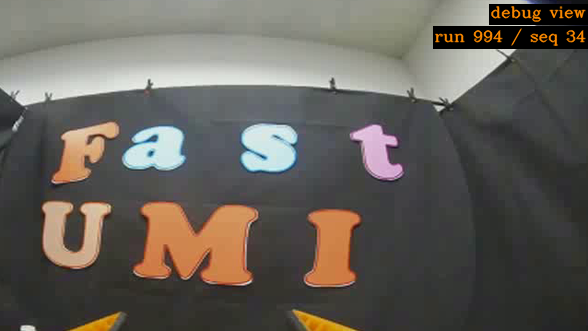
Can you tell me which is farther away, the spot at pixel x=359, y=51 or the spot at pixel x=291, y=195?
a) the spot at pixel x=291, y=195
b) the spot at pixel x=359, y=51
b)
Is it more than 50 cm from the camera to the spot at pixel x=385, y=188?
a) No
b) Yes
b)
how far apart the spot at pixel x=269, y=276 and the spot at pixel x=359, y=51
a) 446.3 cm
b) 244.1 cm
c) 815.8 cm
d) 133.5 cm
b)
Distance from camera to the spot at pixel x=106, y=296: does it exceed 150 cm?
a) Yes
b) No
b)
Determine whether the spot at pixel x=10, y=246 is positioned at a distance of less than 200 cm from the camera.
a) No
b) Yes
b)
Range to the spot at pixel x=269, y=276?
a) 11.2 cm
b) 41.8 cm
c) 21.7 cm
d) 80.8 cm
d)
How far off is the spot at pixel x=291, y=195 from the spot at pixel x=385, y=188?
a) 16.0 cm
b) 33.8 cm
b)
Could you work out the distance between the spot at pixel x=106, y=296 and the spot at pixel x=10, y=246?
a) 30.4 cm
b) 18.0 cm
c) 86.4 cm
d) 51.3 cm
d)
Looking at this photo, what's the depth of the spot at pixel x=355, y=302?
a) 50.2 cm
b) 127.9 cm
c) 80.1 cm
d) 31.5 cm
c)
